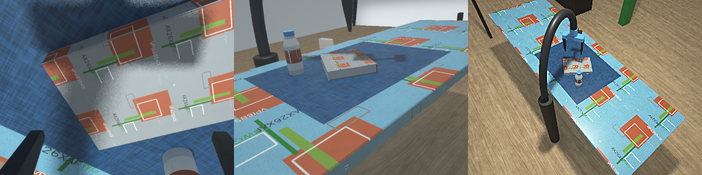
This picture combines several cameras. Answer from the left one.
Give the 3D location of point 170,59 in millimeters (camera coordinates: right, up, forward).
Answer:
(49, 26, 188)

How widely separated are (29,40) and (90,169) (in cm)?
22.8

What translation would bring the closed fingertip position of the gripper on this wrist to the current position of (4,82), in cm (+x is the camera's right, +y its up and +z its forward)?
(-13.6, 3.4, 10.8)

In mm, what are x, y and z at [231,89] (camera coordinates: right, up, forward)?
(116, -2, 206)

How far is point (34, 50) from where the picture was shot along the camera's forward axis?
0.692ft

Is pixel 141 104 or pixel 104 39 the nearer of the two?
pixel 104 39

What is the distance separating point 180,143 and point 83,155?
147 mm

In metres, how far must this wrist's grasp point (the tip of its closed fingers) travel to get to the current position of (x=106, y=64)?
0.08

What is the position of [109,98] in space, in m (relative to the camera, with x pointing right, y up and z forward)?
(-0.008, -0.012, 0.215)

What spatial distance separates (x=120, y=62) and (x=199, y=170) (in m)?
0.25

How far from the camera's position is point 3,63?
0.721 feet

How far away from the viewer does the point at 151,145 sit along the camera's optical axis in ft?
0.97

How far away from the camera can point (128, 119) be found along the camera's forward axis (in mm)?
233

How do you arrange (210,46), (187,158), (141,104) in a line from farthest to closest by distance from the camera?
(187,158) → (141,104) → (210,46)

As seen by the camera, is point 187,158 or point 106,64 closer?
point 106,64

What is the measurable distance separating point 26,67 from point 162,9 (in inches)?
6.11

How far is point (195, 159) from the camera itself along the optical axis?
0.31 meters

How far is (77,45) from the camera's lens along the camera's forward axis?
0.646 feet

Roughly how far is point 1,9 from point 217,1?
0.612ft

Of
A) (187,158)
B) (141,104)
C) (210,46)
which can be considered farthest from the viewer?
(187,158)

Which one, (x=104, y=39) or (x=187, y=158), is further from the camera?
(x=187, y=158)

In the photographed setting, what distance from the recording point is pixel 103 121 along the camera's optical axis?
0.23 metres

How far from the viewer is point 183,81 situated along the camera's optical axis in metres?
0.20

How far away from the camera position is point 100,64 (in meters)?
0.19

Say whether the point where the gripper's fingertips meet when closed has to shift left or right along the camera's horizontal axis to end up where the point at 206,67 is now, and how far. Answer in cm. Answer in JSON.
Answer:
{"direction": "right", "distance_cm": 7.8}

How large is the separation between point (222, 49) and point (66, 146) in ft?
0.79

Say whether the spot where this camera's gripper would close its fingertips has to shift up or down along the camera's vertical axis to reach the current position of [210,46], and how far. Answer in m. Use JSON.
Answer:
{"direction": "up", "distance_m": 0.065}
